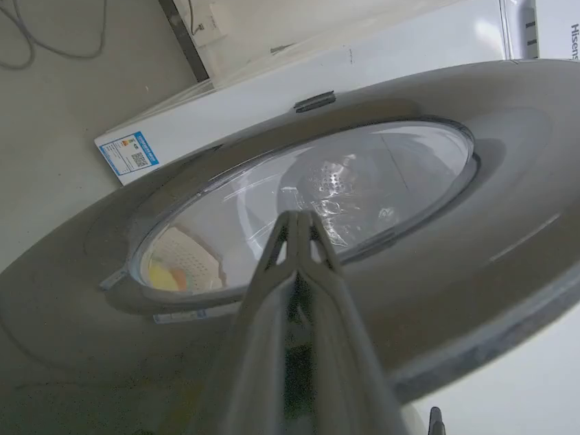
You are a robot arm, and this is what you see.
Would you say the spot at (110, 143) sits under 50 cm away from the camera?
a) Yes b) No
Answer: b
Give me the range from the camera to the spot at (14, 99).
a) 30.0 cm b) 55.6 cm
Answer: b
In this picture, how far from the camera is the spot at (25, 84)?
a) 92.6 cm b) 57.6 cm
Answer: b
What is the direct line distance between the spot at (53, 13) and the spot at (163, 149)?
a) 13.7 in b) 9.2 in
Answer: a
